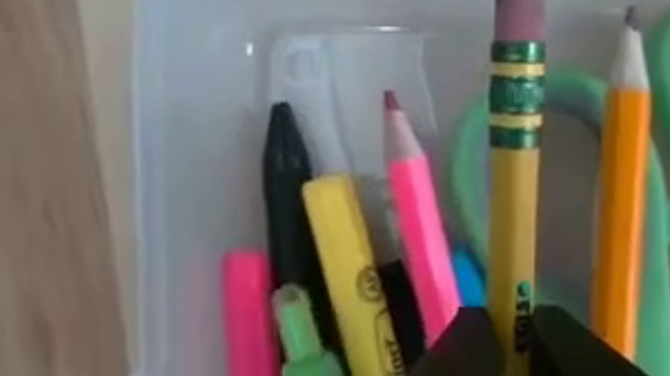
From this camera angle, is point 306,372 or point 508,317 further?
point 306,372

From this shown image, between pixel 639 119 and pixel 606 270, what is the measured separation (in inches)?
1.00

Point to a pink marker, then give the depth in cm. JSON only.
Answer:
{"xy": [245, 354], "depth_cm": 13.7}

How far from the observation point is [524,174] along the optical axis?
0.087 metres

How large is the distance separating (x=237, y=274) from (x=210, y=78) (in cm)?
4.2

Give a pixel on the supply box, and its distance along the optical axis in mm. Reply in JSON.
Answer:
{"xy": [212, 10], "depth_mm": 153}

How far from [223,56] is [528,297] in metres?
0.087

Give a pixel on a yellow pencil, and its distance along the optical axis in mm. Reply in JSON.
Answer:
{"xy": [515, 190], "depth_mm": 88}

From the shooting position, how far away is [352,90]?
0.145 meters

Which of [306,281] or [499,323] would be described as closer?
[499,323]

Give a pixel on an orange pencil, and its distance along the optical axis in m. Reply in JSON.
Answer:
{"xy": [622, 190], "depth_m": 0.112}

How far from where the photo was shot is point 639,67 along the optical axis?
0.375 feet

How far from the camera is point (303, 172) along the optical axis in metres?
0.140

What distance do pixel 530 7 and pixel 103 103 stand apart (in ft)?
0.336

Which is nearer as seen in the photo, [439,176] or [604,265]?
[604,265]

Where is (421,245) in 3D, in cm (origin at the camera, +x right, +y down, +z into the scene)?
(1.5, 1.0, 12.4)

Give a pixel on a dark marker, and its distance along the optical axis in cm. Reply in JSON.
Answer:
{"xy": [288, 190], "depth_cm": 13.8}

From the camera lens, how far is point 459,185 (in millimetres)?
130

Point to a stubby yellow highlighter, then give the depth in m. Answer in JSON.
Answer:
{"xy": [352, 290], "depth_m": 0.127}

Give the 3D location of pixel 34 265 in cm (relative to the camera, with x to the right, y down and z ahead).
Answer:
(-6.2, 1.6, 16.1)

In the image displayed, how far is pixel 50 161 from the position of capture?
16.0 cm

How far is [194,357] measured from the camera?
0.507ft

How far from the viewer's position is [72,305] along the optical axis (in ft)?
0.522
